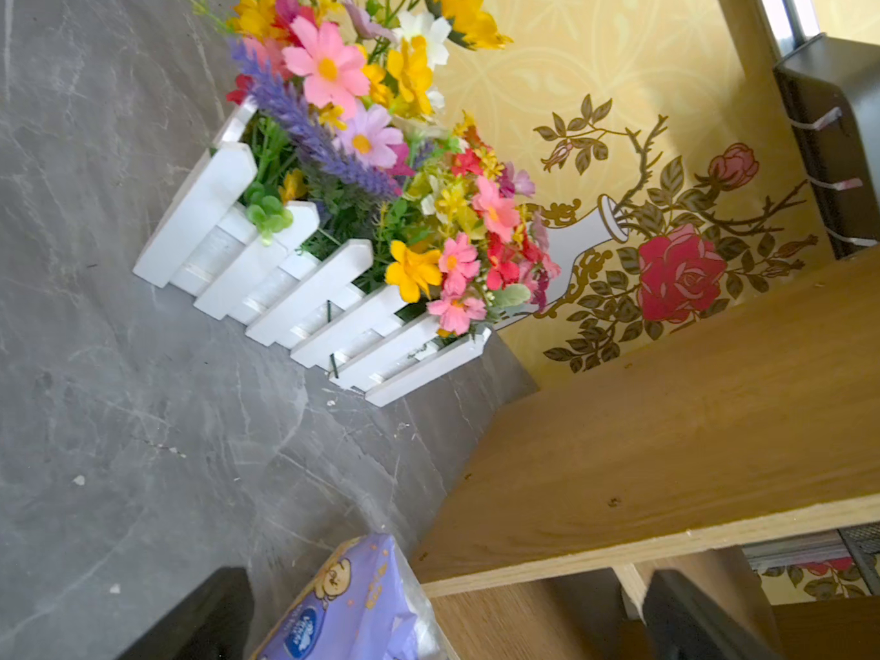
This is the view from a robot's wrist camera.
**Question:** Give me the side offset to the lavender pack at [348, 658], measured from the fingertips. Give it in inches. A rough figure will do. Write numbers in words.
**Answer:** Left: two inches.

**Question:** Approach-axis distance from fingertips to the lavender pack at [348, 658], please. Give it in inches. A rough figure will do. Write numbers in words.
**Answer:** Three inches.

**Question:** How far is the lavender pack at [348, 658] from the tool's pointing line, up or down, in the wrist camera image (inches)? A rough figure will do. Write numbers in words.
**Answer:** Down: six inches.

